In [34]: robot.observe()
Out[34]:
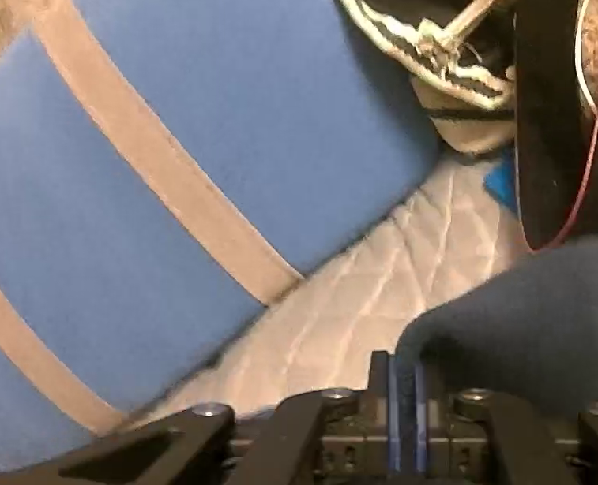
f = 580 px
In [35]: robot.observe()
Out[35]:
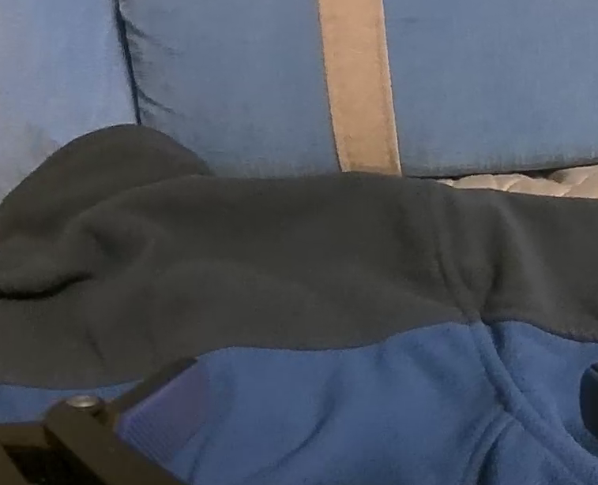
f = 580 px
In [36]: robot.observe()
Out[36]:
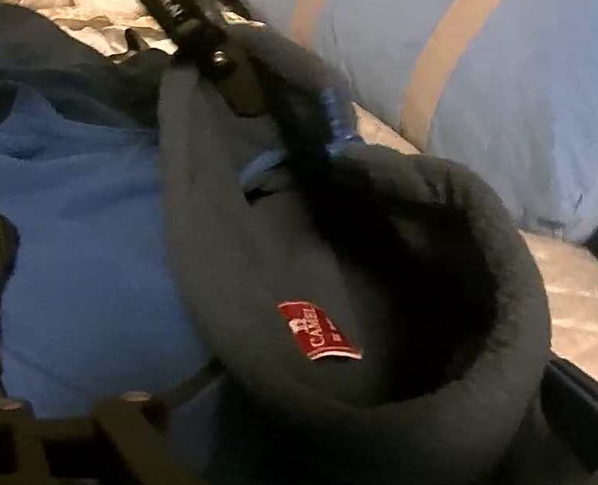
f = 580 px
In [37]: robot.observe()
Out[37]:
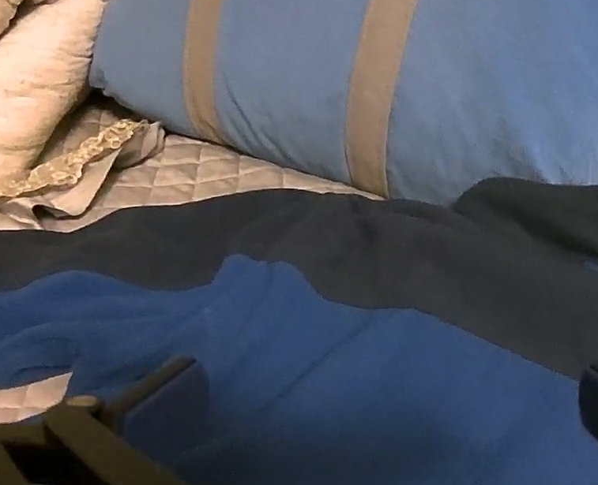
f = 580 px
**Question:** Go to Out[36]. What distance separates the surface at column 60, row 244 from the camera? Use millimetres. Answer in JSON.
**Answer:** {"result_mm": 262}

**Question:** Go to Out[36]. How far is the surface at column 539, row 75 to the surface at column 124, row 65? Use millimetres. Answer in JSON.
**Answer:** {"result_mm": 354}

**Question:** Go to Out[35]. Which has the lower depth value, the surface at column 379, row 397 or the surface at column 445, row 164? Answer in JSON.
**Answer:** {"result": "surface at column 379, row 397"}

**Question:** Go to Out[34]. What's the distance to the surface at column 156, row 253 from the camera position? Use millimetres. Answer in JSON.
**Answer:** {"result_mm": 480}

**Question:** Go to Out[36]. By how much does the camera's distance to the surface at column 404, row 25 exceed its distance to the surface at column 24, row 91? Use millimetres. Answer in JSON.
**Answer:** {"result_mm": 171}

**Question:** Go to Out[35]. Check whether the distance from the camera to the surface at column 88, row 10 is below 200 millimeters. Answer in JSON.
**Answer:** {"result": false}

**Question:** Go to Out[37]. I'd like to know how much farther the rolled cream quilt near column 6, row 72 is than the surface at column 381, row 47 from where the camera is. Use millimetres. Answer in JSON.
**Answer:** {"result_mm": 118}

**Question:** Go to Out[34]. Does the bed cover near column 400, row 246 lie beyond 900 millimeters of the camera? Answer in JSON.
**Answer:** {"result": false}

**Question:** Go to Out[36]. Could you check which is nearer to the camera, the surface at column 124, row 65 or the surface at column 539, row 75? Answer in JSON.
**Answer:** {"result": "surface at column 539, row 75"}

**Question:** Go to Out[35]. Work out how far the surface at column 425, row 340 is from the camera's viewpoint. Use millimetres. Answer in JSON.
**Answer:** {"result_mm": 291}

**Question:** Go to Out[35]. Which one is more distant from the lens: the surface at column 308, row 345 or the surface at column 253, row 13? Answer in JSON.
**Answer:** {"result": "surface at column 253, row 13"}

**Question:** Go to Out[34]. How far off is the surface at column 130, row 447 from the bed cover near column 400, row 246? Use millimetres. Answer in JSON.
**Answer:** {"result_mm": 393}

